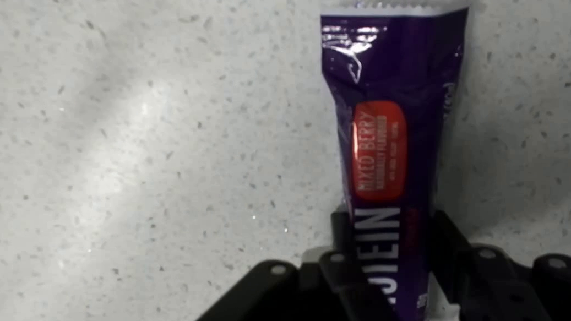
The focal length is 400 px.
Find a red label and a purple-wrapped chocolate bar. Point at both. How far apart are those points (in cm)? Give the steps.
Red label: pixel (379, 158), depth ≈ 13.8 cm
Purple-wrapped chocolate bar: pixel (391, 43), depth ≈ 12.4 cm
Offset in the image plane ≈ 3.5 cm
Depth offset = 13.8 - 12.4 = 1.4 cm
Distance = sqrt(offset in the image plane^2 + depth offset^2) = sqrt(3.5^2 + 1.4^2) = 3.8 cm
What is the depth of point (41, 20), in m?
0.147
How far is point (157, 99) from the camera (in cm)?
15.6
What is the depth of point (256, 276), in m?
0.117
